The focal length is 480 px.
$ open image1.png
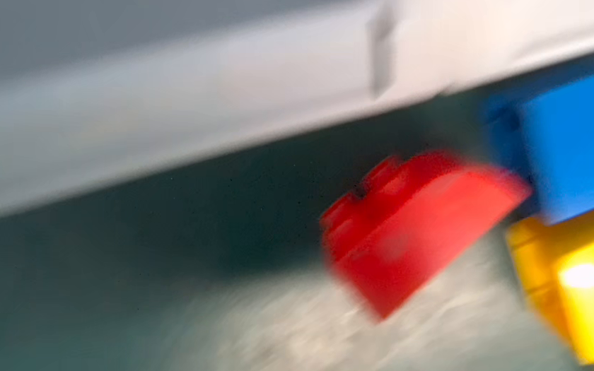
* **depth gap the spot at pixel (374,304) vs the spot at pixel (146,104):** 1.1 in.
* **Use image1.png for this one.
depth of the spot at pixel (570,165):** 4.5 in.
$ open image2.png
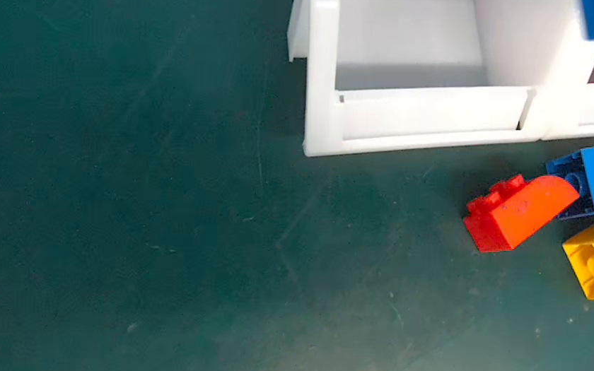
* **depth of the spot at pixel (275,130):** 9.2 in.
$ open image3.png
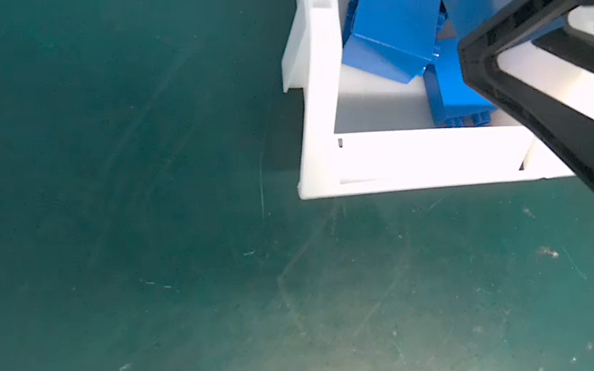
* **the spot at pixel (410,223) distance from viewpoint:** 9.0 in.
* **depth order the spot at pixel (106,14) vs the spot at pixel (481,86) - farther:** The spot at pixel (106,14).
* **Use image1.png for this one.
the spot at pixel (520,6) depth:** 3.4 in.
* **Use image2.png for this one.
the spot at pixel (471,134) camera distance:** 8.2 in.
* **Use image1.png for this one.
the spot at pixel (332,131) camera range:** 5.6 in.
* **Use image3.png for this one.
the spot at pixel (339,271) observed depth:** 8.8 in.
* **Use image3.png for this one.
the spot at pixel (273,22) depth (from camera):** 9.0 in.
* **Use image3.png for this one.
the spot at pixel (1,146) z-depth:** 8.4 in.
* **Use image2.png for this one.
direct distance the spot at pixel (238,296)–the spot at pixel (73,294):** 2.5 in.
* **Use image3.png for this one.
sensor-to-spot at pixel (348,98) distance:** 9.0 in.
